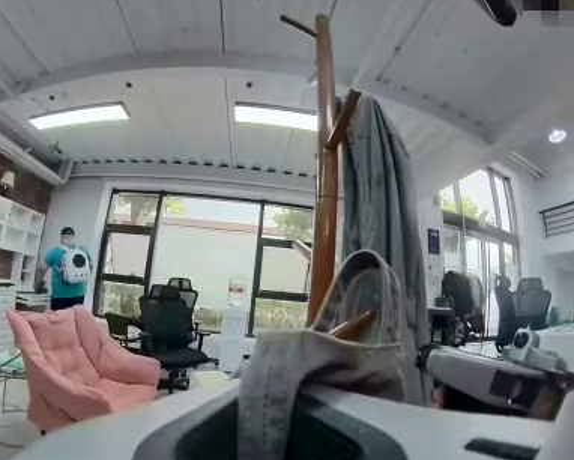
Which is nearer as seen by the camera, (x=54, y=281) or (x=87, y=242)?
(x=54, y=281)

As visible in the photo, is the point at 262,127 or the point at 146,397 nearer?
the point at 146,397

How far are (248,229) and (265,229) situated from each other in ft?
0.88

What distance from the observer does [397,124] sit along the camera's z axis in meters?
2.35

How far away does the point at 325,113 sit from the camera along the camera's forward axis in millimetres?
368

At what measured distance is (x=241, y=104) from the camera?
179.4cm

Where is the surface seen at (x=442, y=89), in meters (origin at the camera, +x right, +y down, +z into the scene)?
(1.443, -1.349, 1.815)

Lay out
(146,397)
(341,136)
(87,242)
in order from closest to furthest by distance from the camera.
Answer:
(341,136) < (146,397) < (87,242)

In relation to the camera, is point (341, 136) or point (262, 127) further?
point (262, 127)

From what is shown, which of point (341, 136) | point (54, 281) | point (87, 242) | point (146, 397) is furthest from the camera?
point (87, 242)

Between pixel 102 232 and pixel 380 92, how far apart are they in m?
4.24

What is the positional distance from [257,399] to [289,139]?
2996 mm

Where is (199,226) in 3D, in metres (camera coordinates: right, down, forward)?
(-1.403, -0.087, 3.493)

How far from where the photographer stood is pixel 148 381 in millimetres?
1005

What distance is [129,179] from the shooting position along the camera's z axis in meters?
3.24

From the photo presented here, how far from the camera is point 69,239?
7.064 ft

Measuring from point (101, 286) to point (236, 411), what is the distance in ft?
13.99

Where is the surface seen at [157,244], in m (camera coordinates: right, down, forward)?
(-2.072, 0.176, 3.288)

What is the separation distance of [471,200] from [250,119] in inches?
201.53

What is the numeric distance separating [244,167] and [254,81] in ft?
5.47

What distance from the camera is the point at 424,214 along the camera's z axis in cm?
404.6

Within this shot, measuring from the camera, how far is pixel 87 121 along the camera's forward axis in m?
1.68

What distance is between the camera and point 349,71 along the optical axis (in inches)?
71.26
